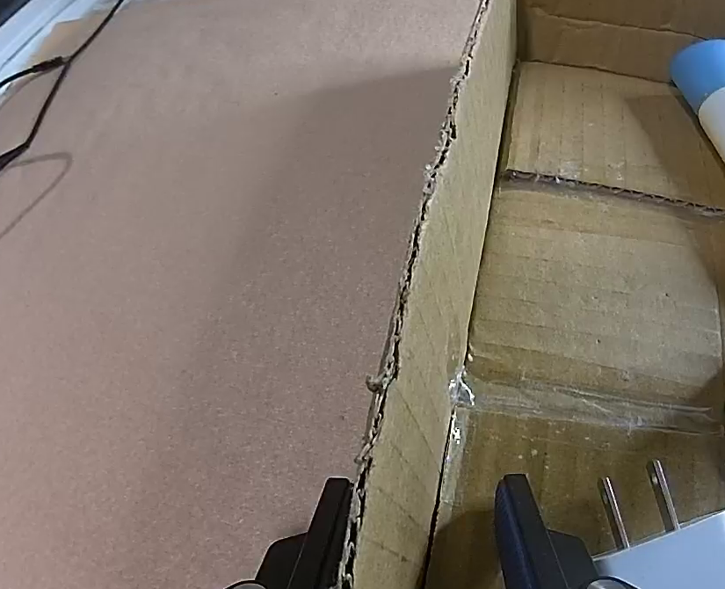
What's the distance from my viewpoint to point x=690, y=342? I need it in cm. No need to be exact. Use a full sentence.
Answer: Seen from the camera, point x=690, y=342 lies at a depth of 14 centimetres.
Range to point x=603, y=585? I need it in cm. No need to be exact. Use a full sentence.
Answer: Measured from the camera, point x=603, y=585 is 7 centimetres away.
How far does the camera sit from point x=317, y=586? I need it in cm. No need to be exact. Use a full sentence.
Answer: The camera sees point x=317, y=586 at a depth of 8 centimetres.
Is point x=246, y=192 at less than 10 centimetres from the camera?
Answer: No
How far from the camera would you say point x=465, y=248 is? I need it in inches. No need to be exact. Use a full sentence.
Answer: Point x=465, y=248 lies at roughly 5 inches from the camera.
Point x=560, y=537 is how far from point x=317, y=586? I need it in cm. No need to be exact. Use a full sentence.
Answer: The distance from point x=317, y=586 to point x=560, y=537 is 5 centimetres.
